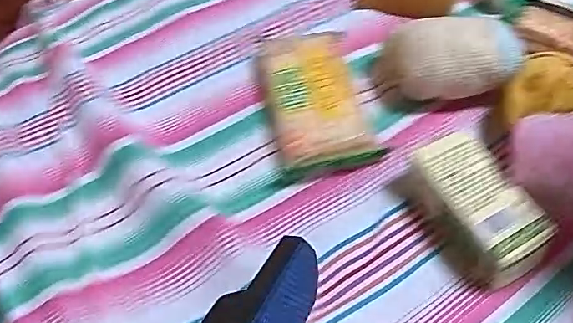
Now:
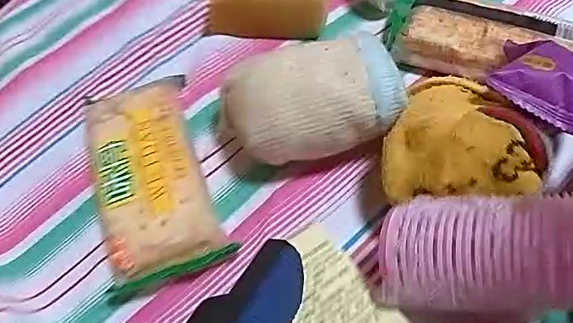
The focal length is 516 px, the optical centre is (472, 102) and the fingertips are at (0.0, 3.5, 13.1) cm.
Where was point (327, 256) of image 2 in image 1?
[465, 152]
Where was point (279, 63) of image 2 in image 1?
[434, 24]
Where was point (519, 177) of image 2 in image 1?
out of view
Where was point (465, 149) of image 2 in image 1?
[570, 88]
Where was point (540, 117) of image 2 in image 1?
out of view
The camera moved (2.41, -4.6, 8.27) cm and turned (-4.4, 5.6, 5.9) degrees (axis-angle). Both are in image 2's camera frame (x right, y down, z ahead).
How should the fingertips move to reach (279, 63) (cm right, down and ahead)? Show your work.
Match in image 1: (434, 24)
Lens distortion: too large to triangulate
Estimated depth ≈ 20.1 cm
Right of the camera ≈ -7.9 cm
Down from the camera ≈ -1.6 cm
Offset = (right, down, depth) - fingertips = (-7.9, -1.6, 20.1) - (0.0, 3.5, 13.1) = (-7.9, -5.1, 7.0) cm
Between the fingers? no
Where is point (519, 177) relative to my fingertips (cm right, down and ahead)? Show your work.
Match in image 1: out of view, so can't triangulate
Estimated depth ≈ 16.7 cm
Right of the camera = (x - centre x) * depth / focal length = (519 - 472) * 16.7 / 516 = 1.5 cm
Down from the camera = (y - centre y) * depth / focal length = (177 - 102) * 16.7 / 516 = 2.4 cm
Offset = (right, down, depth) - fingertips = (1.5, 2.4, 16.7) - (0.0, 3.5, 13.1) = (1.5, -1.1, 3.6) cm
Between the fingers? no
